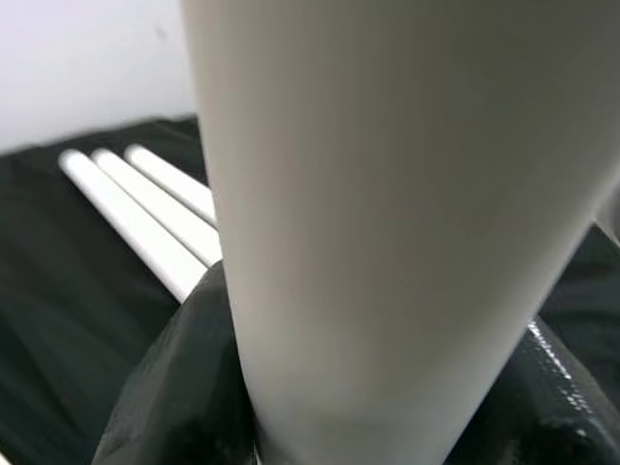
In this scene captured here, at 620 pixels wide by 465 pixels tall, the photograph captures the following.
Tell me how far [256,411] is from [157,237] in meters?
0.37

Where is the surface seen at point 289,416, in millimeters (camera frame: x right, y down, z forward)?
(-3, 23, 61)

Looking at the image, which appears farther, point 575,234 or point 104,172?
point 104,172

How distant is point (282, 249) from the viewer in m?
0.06

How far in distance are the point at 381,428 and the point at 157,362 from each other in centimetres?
2.9

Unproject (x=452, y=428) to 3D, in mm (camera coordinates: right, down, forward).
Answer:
(18, 25, 63)

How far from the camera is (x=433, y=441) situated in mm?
62

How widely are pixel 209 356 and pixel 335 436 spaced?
18mm

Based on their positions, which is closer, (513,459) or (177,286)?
(513,459)

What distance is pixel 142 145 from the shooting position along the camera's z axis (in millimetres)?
578

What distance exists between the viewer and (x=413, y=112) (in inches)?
1.77

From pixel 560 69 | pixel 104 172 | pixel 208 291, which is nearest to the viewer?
pixel 560 69

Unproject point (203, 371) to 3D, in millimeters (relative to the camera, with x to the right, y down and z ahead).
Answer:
(-13, 17, 60)

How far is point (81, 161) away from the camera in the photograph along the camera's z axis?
1.662ft

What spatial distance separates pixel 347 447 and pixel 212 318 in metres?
0.02

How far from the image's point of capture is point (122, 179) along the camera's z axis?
48.7 centimetres

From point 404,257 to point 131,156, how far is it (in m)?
0.53

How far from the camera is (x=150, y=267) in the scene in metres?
0.39

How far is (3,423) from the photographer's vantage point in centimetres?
29.1

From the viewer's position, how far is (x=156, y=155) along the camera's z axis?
568 millimetres

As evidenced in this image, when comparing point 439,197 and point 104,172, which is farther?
point 104,172

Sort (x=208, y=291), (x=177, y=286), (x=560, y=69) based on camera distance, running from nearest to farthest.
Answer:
1. (x=560, y=69)
2. (x=208, y=291)
3. (x=177, y=286)
